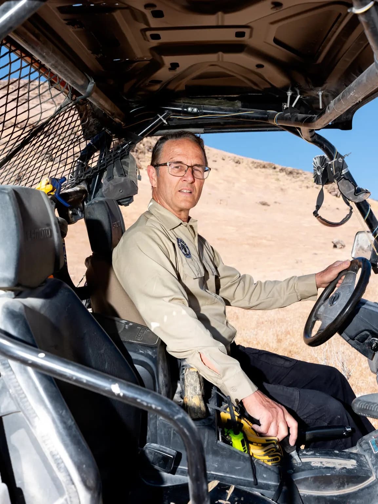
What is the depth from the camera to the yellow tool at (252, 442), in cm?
207.6
